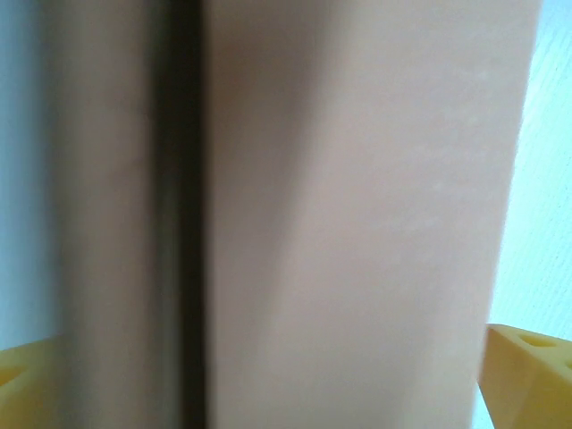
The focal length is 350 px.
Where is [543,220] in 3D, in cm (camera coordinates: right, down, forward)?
(11.4, 0.3, 15.2)

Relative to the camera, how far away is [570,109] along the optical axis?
0.14m

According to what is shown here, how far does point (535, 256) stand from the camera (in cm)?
15.5

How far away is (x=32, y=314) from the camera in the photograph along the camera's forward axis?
164mm

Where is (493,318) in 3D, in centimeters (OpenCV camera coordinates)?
(9.8, 4.8, 16.2)

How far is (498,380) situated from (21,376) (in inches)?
3.96

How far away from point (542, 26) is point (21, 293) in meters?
0.25

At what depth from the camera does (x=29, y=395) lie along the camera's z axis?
62 mm

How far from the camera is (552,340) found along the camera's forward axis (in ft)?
0.26

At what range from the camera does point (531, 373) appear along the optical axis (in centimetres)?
6.9

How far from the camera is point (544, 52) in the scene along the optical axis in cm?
13.7

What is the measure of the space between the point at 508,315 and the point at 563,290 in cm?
2.6

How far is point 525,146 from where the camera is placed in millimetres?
145

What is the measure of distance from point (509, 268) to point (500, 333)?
0.299ft

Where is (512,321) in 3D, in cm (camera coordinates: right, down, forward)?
(10.7, 5.0, 16.2)

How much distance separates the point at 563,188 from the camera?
0.15m
